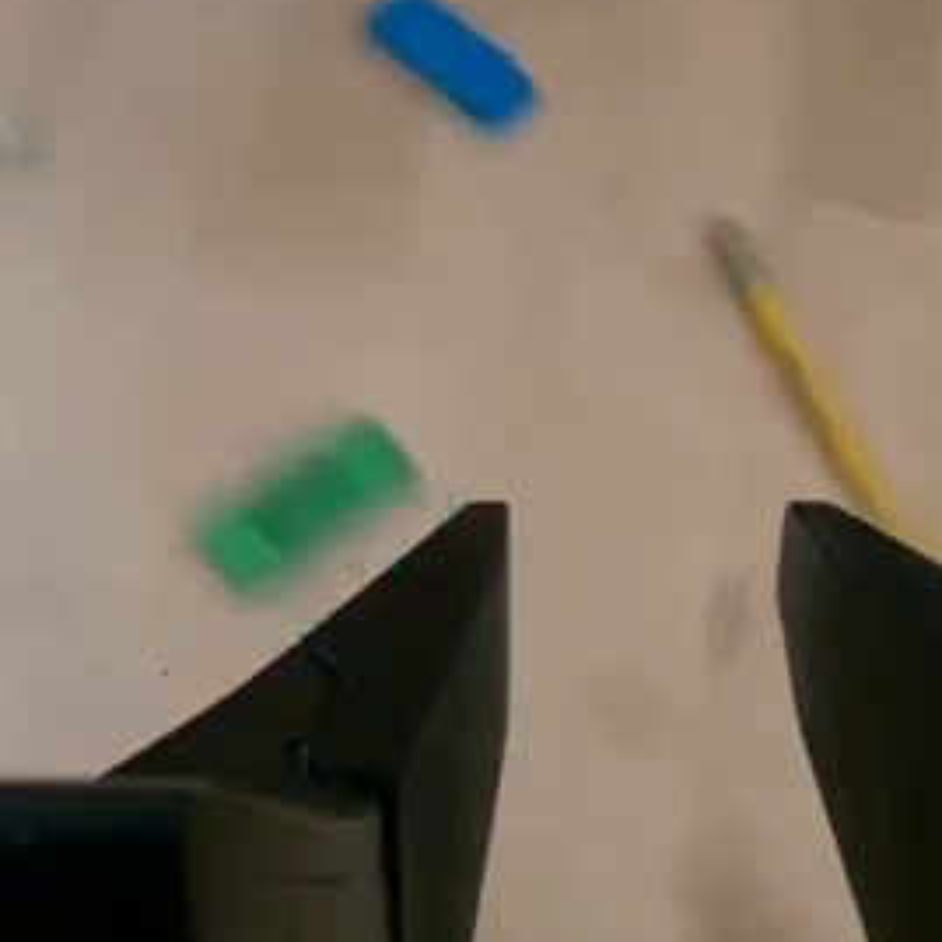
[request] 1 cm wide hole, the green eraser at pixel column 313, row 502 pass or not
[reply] Nope
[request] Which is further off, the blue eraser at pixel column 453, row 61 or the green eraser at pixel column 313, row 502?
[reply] blue eraser
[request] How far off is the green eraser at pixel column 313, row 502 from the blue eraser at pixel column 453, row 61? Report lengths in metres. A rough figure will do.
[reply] 0.13
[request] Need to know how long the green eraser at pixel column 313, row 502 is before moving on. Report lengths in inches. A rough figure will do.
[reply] 2
